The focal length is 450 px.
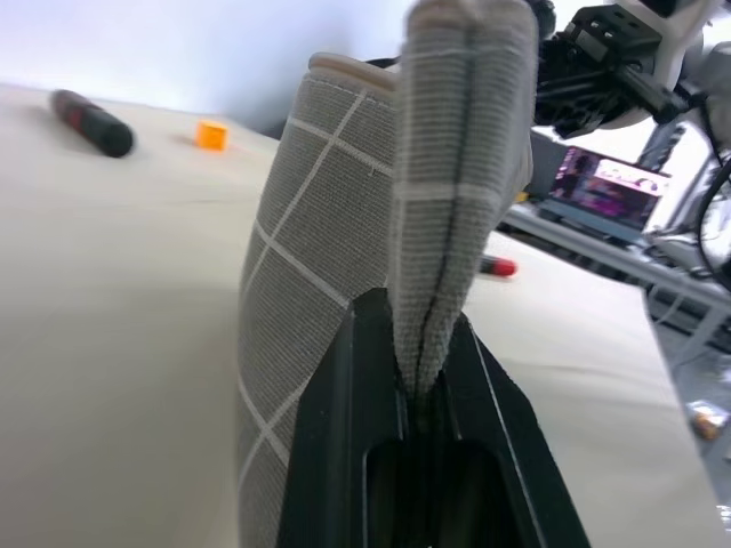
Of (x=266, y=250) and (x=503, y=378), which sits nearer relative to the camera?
(x=503, y=378)

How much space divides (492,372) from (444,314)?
0.034 feet

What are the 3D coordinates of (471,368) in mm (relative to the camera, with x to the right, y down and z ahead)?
(15, 13, 62)

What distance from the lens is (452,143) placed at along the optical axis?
63 mm

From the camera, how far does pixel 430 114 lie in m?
0.064

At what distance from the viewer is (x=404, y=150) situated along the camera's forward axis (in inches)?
2.53

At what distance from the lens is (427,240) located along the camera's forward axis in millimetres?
63

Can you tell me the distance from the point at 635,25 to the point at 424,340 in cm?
25.1

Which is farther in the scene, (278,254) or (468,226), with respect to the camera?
(278,254)

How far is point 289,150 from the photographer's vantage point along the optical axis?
141mm

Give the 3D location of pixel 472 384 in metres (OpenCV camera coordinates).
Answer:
(0.015, 0.015, 0.061)

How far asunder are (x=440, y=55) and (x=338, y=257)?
0.234ft

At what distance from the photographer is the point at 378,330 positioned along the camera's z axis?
6.8cm

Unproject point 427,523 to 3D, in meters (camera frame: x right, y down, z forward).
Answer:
(0.009, 0.034, 0.062)

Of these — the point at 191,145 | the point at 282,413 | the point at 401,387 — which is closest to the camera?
the point at 401,387

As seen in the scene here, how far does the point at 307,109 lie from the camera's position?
141 millimetres

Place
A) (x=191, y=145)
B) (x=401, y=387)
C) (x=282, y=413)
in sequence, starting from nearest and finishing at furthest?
(x=401, y=387)
(x=282, y=413)
(x=191, y=145)

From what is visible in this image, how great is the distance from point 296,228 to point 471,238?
0.078 metres

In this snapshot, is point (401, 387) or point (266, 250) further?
point (266, 250)

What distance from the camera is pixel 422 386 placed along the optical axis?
64mm

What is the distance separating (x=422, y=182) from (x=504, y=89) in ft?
0.059

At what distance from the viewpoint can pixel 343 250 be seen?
5.01 inches
